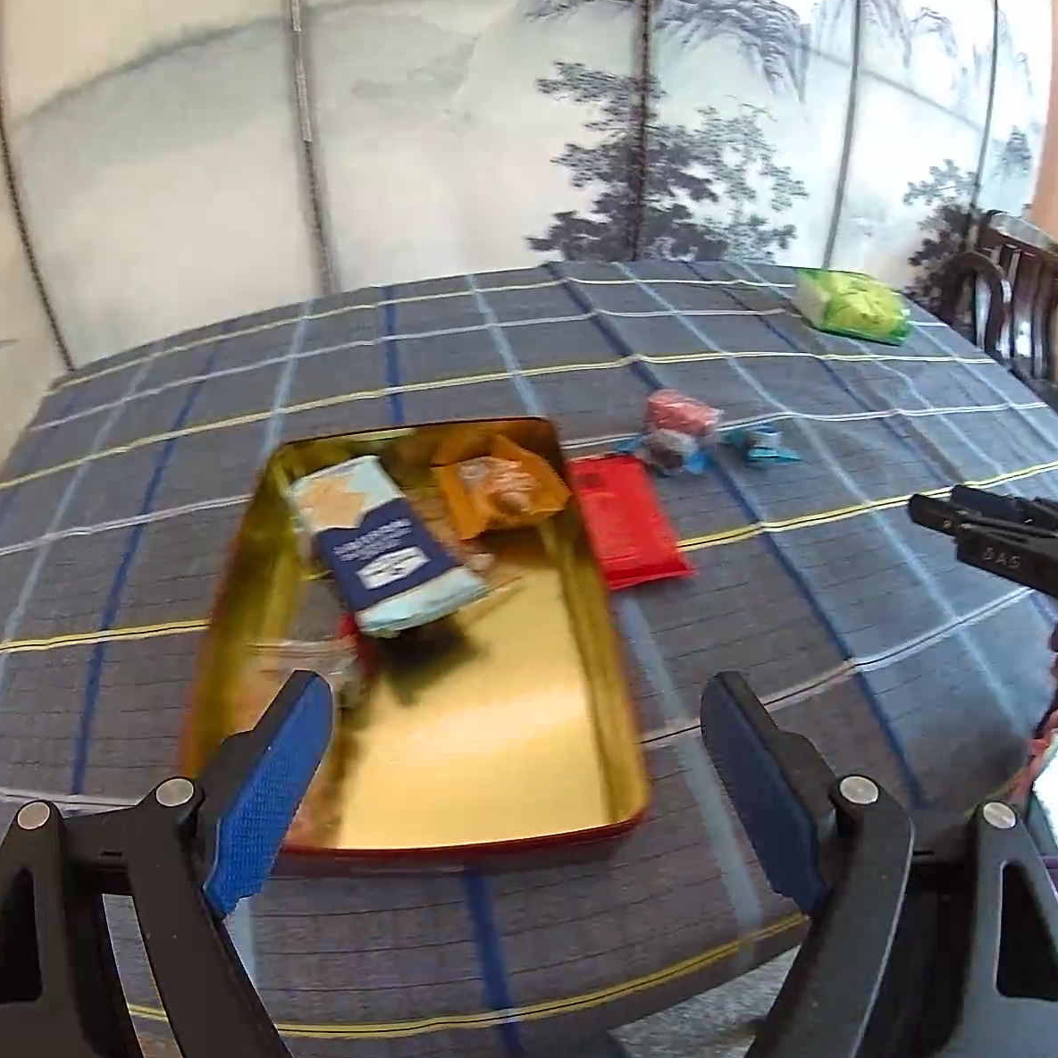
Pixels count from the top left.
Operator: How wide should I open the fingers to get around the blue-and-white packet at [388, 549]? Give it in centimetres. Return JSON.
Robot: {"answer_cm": 5.4}
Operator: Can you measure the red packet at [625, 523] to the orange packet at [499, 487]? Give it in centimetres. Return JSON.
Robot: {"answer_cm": 7.5}
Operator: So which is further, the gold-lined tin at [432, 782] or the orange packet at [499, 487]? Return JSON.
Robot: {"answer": "orange packet"}
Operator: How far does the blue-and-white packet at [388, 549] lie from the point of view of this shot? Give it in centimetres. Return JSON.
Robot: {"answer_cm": 26.0}
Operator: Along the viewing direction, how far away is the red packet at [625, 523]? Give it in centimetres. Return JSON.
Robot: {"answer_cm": 31.4}
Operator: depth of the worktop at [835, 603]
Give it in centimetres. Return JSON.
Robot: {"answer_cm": 28.1}
